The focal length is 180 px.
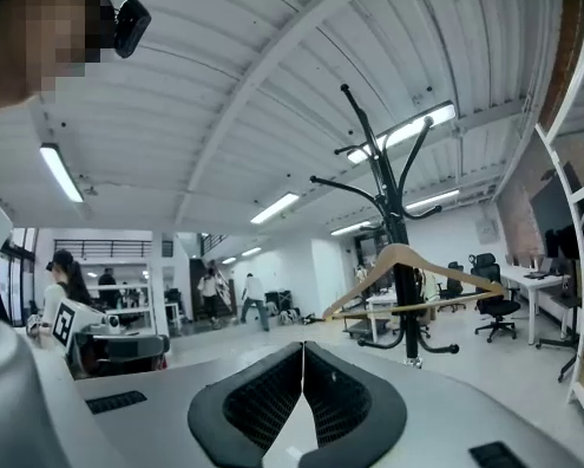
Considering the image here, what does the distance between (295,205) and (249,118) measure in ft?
7.042

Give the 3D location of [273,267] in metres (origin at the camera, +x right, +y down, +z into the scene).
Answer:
(-0.602, 1.059, 5.539)

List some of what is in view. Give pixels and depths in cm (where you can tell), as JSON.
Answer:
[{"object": "hanger", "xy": [412, 268]}, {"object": "rack", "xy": [387, 193], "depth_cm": 43.2}]

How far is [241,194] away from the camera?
3.253 metres

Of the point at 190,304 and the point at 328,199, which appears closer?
the point at 328,199

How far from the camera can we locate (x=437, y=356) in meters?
1.526

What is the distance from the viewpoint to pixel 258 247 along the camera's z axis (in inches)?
227.11

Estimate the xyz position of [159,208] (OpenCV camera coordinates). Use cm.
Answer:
(-268.4, -57.7, 321.0)

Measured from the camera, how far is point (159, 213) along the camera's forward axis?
11.141 feet

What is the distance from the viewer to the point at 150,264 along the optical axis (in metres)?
3.146

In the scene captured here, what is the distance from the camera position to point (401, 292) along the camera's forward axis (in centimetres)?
37.7

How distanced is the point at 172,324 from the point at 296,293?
3.458 m

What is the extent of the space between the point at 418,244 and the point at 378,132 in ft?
12.648

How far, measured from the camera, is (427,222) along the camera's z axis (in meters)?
4.289

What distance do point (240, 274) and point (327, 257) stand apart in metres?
3.191

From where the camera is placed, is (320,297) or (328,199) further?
(320,297)

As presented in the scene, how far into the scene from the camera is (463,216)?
142.52 inches
